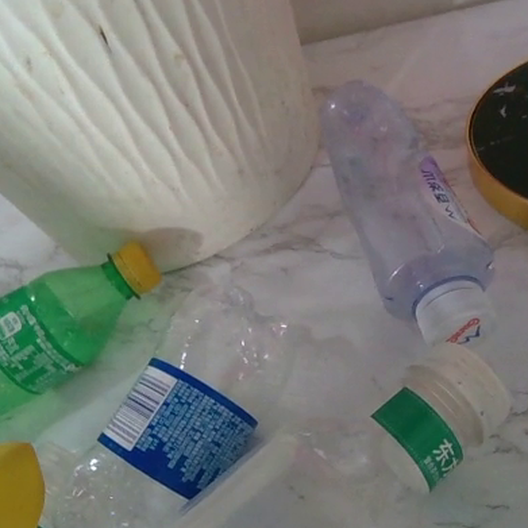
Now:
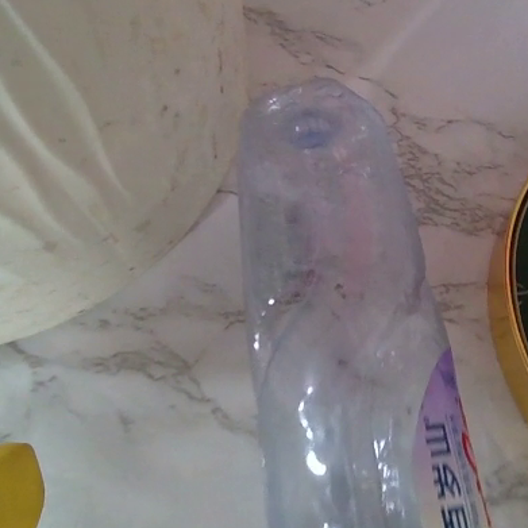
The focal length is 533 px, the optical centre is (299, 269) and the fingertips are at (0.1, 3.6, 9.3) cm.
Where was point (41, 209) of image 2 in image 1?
[238, 147]
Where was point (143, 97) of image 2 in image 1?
[274, 94]
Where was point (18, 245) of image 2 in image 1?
[229, 168]
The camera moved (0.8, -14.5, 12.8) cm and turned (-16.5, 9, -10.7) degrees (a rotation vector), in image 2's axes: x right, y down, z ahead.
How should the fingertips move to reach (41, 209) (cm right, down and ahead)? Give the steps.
Match in image 1: (238, 147)
Lens distortion: small
Without the rotation = (238, 147) rotated by (16.5, -9, 10.7) degrees = (181, -57)
Shift in y = -57 - 209 = -266 px
Pixels from centre = -57 - 269 = -326 px
Depth = (focal length · move down - pixels from centre · move ahead) / shift = (533 · (-14.5) - (-326) · 12.8) / (-266) = (-7728.5 - (-4172.8)) / (-266) = -3555.7 / (-266) = 13.4 cm
Right of the camera = (x - centre x) · depth / focal length = (41 - 299) · 13.4 / 533 = -6.5 cm
Down from the camera = (y - centre y) · depth / focal length = (209 - 269) · 13.4 / 533 = -1.5 cm
From the fingertips = (right, down, depth) - fingertips = (-6.5, -1.5, 13.4) - (0.1, 3.6, 9.3) = (-6.6, -5.1, 4.1) cm
Between the fingers? no
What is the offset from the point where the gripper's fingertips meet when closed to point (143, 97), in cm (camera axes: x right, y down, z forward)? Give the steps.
Match in image 1: (274, 94)
Lens distortion: small
Without the rotation = (274, 94) rotated by (16.5, -9, 10.7) degrees = (233, -115)
Shift in y = -115 - 97 = -212 px
Pixels from centre = -115 - 269 = -384 px
Depth = (focal length · move down - pixels from centre · move ahead) / shift = (533 · (-14.5) - (-384) · 12.8) / (-212) = (-7728.5 - (-4915.2)) / (-212) = -2813.3 / (-212) = 13.3 cm
Right of the camera = (x - centre x) · depth / focal length = (143 - 299) · 13.3 / 533 = -3.9 cm
Down from the camera = (y - centre y) · depth / focal length = (97 - 269) · 13.3 / 533 = -4.3 cm
From the fingertips = (right, down, depth) - fingertips = (-3.9, -4.3, 13.3) - (0.1, 3.6, 9.3) = (-4.0, -7.9, 4.0) cm
Between the fingers? no
